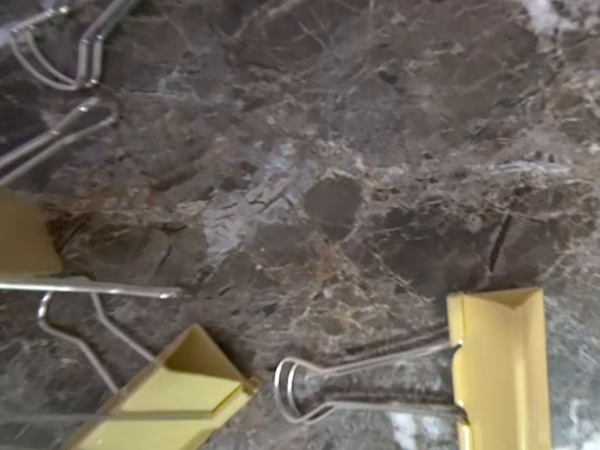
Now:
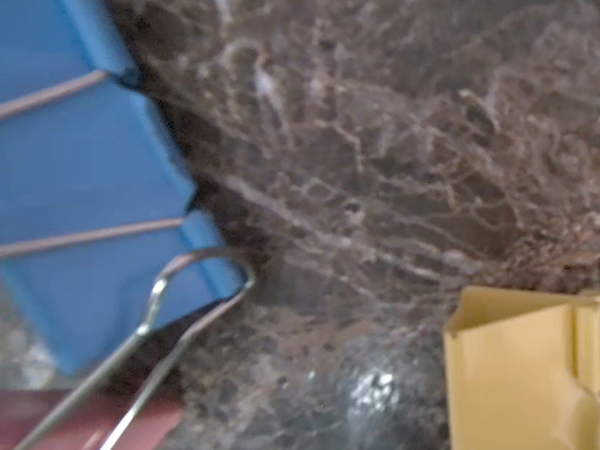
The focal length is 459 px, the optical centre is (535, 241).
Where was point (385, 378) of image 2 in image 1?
out of view
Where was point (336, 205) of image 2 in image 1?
out of view
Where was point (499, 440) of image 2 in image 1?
out of view
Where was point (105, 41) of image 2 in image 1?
out of view
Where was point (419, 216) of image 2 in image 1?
out of view
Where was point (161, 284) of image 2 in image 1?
out of view
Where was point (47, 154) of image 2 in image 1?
out of view
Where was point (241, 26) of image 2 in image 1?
out of view
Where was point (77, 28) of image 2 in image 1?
out of view
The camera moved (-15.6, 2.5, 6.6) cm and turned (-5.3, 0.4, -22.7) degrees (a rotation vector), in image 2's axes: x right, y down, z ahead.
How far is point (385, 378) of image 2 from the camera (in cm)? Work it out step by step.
In image 1: out of view, so can't triangulate
Estimated depth ≈ 9.2 cm
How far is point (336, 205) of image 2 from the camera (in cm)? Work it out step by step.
In image 1: out of view, so can't triangulate
Estimated depth ≈ 8.4 cm
